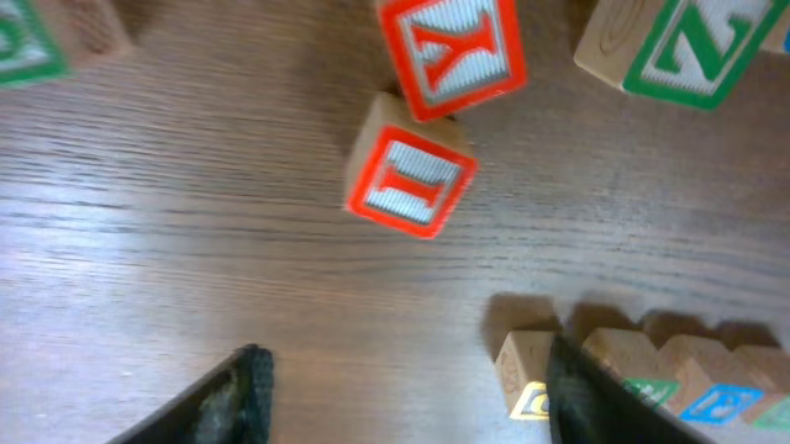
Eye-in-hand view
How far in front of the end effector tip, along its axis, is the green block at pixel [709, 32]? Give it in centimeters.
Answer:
3.6 cm
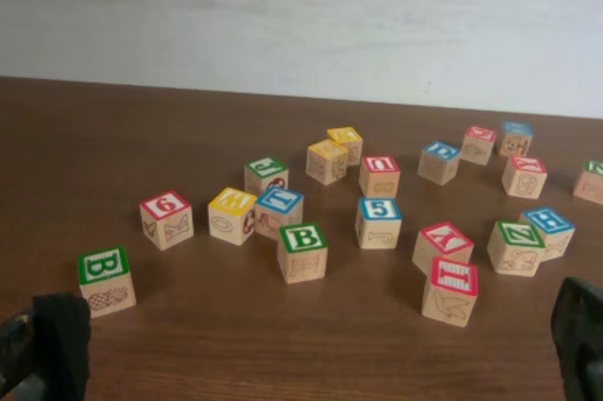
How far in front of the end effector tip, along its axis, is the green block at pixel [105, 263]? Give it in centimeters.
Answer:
15.9 cm
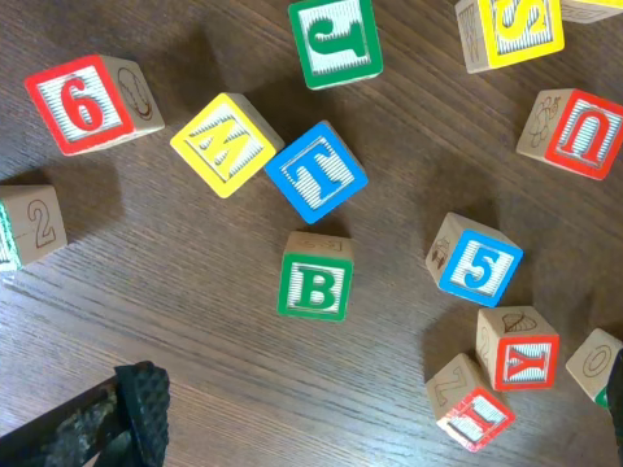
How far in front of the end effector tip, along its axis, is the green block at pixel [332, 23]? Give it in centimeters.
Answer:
10.0 cm
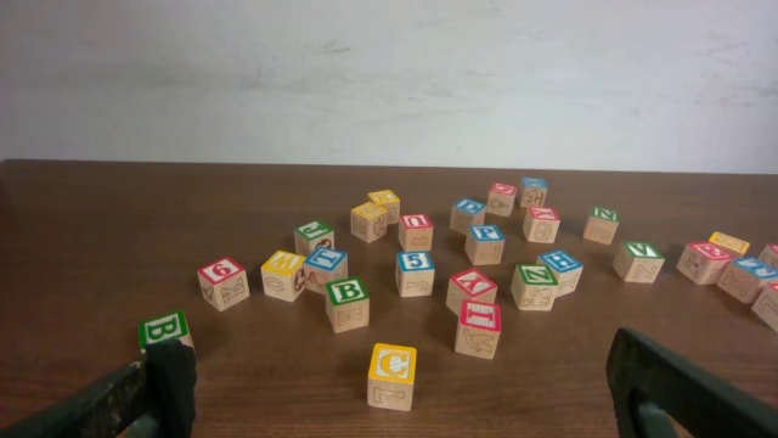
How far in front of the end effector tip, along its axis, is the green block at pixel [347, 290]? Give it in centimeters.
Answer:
19.6 cm
